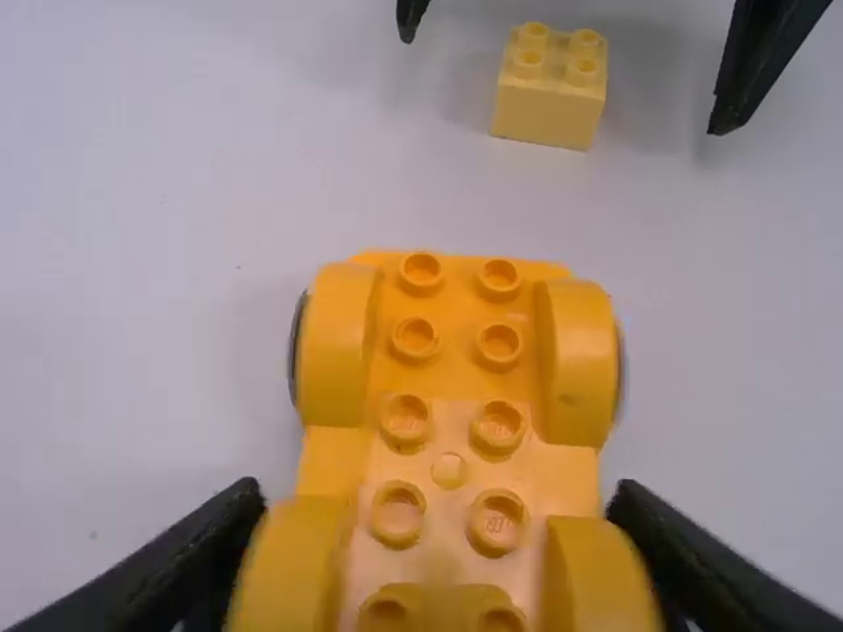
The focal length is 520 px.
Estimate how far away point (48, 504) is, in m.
0.101
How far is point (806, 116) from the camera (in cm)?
18.2
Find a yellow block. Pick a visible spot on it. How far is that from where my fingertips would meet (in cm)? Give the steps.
Where the fingertips would meet: at (435, 507), depth ≈ 9.5 cm
Yellow block: at (551, 79), depth ≈ 15.3 cm
Forward = object depth - fingertip depth = 15.3 - 9.5 = 5.8 cm
Right of the fingertips ≈ 3.5 cm
Down from the fingertips ≈ -10.7 cm
Distance = √(forward² + right² + down²) = √(5.8² + 3.5² + (-10.7)²) = 12.7 cm
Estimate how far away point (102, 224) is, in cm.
14.2
